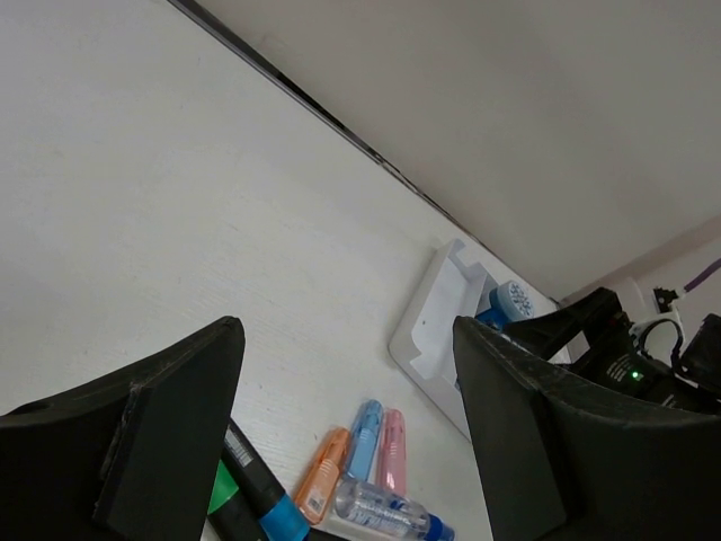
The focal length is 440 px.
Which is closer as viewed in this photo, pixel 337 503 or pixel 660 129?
pixel 337 503

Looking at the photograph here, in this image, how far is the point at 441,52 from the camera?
597mm

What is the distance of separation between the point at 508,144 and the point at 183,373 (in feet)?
2.298

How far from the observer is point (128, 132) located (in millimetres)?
396

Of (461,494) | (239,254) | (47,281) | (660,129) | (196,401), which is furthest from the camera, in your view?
(660,129)

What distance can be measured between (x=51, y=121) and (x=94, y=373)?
21.2cm

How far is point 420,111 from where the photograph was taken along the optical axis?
2.185ft

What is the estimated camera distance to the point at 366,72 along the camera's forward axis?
624 millimetres

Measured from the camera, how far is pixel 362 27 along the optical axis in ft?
1.894

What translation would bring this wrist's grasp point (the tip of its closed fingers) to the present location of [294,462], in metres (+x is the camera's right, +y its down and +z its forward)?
(-0.050, 0.134, 0.205)

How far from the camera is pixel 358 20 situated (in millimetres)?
571

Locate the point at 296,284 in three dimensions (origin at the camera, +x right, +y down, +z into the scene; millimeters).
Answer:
(-68, 8, 450)

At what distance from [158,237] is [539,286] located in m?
0.818

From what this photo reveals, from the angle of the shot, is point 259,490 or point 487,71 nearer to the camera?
point 259,490

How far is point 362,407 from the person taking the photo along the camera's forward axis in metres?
0.431

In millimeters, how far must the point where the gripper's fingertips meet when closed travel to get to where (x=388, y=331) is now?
369

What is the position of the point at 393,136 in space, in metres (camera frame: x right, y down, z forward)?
(0.048, -0.223, 0.702)

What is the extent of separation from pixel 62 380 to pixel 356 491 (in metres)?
0.229

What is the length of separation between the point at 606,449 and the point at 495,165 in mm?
734

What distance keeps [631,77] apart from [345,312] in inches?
20.66

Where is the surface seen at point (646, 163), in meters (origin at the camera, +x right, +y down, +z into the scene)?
(0.466, -0.186, 0.719)

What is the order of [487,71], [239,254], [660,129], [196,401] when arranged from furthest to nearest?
1. [660,129]
2. [487,71]
3. [239,254]
4. [196,401]

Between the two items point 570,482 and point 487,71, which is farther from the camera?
point 487,71

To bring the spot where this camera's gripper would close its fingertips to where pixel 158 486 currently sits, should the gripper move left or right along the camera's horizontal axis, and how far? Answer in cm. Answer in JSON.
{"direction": "left", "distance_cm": 3.6}

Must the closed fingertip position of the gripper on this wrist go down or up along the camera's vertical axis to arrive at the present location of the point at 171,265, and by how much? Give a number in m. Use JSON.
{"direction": "up", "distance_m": 0.026}

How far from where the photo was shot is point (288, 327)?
16.39 inches

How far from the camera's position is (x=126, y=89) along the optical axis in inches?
16.46
